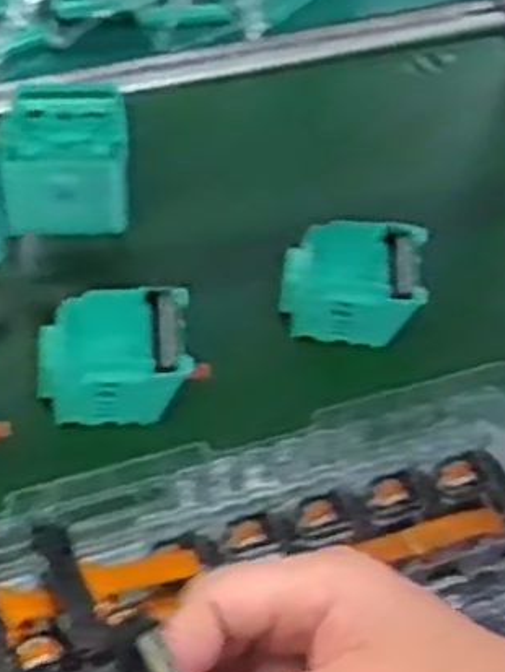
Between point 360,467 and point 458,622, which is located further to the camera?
point 360,467

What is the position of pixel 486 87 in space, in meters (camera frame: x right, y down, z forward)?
(0.211, -0.226, 1.086)

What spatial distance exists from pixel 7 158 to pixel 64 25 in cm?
26.3

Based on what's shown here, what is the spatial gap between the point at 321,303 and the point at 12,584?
1.037ft

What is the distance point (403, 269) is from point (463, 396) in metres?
0.212

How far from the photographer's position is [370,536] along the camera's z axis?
1.665ft

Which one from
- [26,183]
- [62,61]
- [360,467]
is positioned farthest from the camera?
[62,61]

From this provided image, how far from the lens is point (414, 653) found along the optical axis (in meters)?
0.348

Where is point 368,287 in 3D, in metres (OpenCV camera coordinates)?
(0.070, -0.030, 0.723)

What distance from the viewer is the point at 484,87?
108.4cm

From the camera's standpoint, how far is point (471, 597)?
47.9cm

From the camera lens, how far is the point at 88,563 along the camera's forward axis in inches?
18.34

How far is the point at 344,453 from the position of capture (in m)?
0.524

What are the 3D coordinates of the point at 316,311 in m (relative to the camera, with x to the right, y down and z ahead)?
(0.039, -0.015, 0.731)

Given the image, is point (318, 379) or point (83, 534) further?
point (318, 379)

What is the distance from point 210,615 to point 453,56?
80.7 centimetres

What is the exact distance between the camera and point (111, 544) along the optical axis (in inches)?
19.24

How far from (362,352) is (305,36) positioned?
1.240 ft

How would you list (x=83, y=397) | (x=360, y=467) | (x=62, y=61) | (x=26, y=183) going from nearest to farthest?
(x=360, y=467) → (x=83, y=397) → (x=26, y=183) → (x=62, y=61)

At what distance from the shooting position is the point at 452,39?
1056 millimetres

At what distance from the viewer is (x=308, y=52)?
1026 mm

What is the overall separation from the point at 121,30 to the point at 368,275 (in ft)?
1.346
